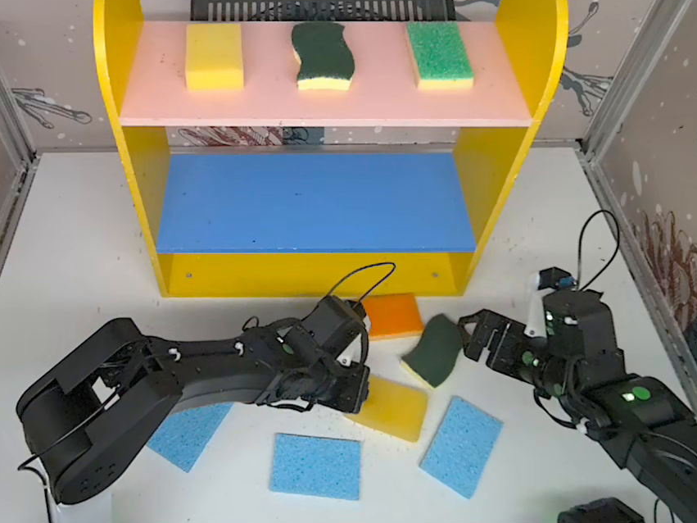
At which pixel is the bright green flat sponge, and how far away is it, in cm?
(438, 51), 75.2 cm
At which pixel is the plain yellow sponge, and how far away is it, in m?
(214, 55), 0.735 m
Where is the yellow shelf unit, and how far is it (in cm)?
(210, 224), 93.2 cm
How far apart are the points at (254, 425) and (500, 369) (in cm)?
35.9
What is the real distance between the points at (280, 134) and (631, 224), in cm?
71.2
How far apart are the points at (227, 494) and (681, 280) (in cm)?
81.9
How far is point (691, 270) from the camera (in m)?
0.98
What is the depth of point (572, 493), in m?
0.82
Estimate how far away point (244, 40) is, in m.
0.78
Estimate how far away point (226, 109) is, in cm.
70.8
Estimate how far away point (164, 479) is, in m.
0.83
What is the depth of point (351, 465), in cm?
82.5
